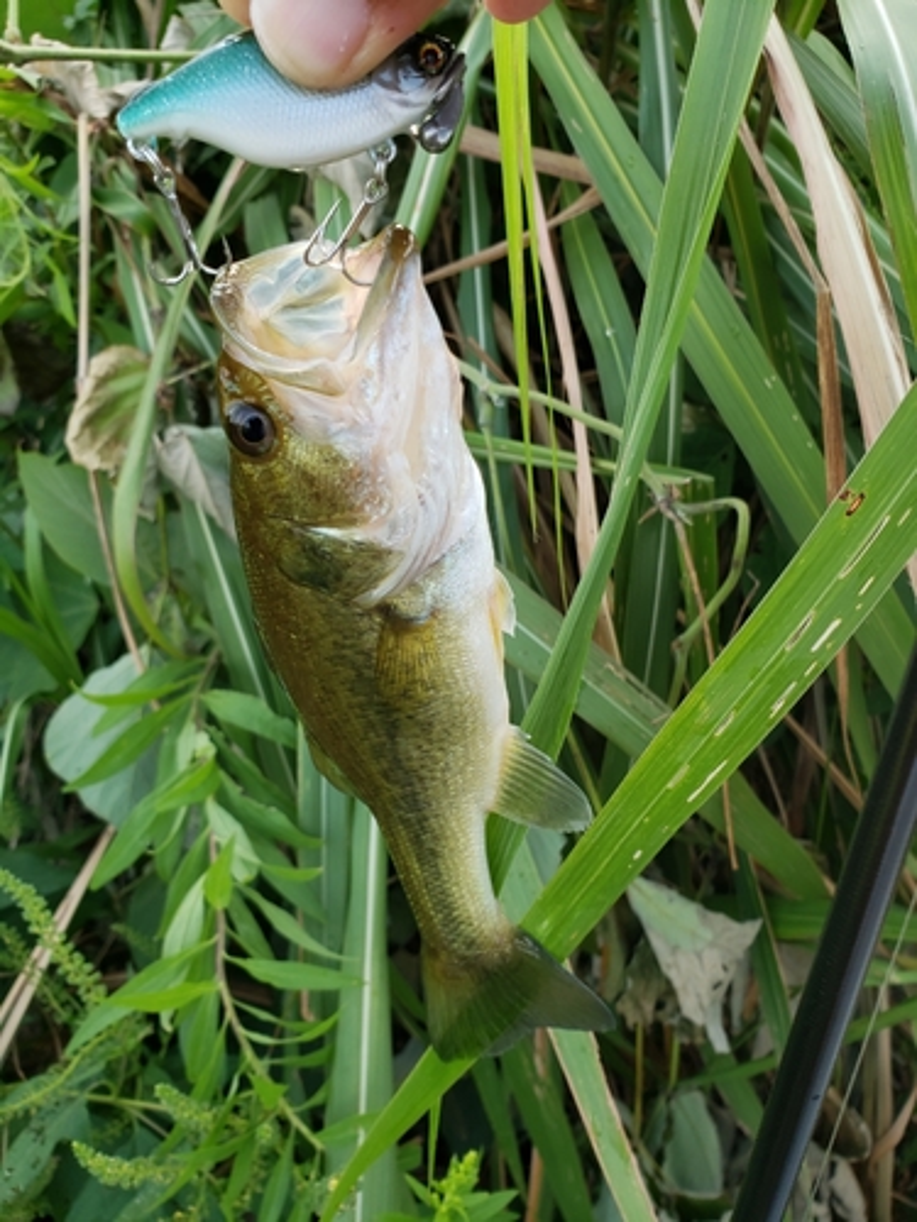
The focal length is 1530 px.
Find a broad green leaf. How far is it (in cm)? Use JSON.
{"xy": [91, 746], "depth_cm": 44.8}
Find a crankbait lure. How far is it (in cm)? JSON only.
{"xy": [299, 113], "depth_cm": 25.7}
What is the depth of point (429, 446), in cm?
28.5
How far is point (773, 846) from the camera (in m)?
0.403
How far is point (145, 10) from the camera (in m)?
0.481
